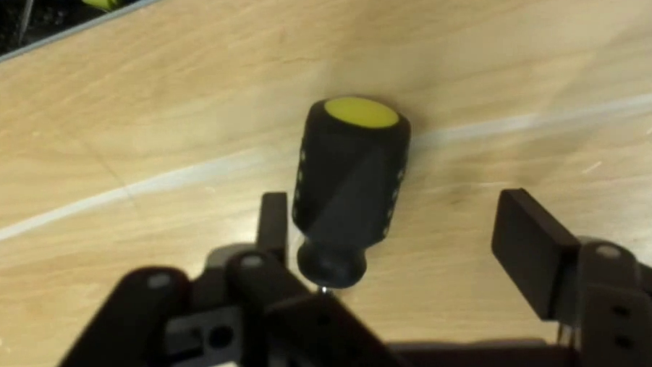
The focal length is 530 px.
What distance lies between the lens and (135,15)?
0.17m

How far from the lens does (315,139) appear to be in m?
0.15

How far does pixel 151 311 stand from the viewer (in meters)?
0.10

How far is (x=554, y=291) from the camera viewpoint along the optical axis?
129 mm

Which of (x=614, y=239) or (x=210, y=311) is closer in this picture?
(x=210, y=311)

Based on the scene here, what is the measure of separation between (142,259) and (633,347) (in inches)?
6.90

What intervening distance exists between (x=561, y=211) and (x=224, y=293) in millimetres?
115

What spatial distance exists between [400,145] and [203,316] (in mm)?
75

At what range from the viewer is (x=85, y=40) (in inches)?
6.83

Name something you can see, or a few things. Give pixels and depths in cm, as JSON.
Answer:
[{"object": "screwdriver", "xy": [350, 171], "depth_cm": 15.0}]

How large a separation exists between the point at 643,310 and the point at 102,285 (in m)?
0.20

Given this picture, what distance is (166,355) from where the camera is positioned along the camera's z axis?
10.2cm

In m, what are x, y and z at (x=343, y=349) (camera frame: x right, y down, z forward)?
(0.003, 0.026, 0.082)

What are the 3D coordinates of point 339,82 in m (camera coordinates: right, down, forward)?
(0.004, -0.031, 0.165)

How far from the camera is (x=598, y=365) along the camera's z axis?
7.9 centimetres

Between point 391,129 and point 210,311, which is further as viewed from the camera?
point 391,129

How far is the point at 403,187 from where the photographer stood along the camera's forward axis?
0.581 feet
